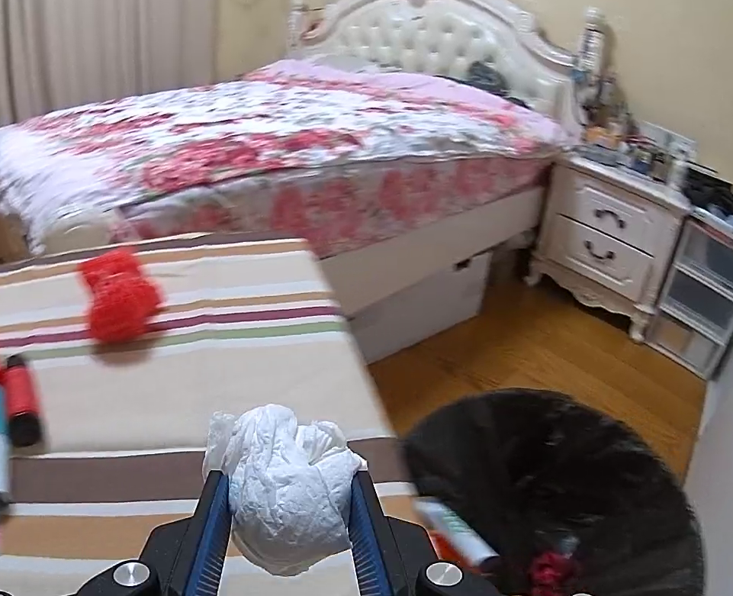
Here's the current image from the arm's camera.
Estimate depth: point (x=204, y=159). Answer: 718 mm
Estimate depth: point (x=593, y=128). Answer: 1742 mm
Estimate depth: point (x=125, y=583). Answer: 59 mm
